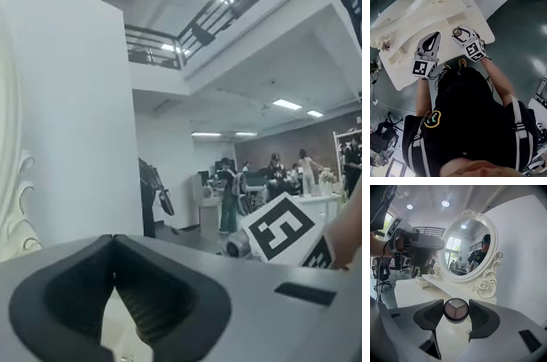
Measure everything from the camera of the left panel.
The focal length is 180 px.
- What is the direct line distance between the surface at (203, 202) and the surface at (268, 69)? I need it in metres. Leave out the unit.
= 3.00
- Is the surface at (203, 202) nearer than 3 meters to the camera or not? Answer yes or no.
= No
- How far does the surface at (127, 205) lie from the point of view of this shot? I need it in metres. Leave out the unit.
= 0.73
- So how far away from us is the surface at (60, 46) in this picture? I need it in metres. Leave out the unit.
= 0.50
